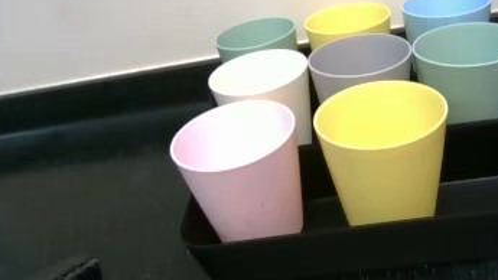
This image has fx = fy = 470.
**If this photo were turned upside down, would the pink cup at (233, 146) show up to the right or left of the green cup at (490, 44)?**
right

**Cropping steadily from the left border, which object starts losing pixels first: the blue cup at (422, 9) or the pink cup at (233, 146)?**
the pink cup

